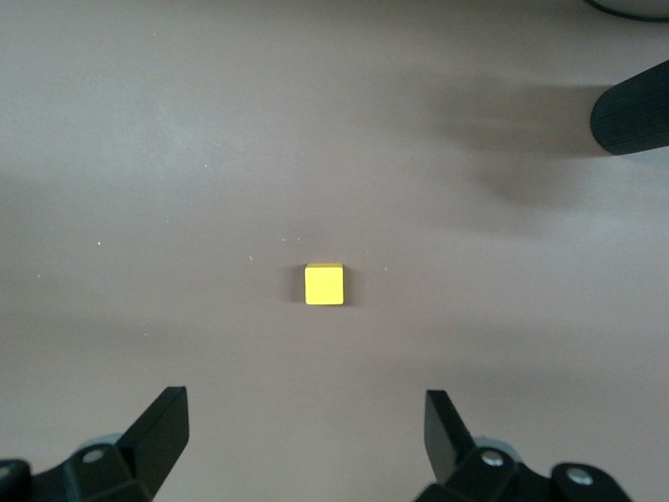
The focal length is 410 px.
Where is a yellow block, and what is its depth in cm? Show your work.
Location: (324, 277)
Opposite edges: (324, 264), (324, 304)
Size in pixels = 304 - 264 = 40 px
Physical size: about 5.4 cm
Depth = focal length * physical size / size in pixels = 410 * 5.4 / 40 = 55.4 cm
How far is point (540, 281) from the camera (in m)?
0.58
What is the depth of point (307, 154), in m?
0.56
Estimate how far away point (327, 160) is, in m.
0.56
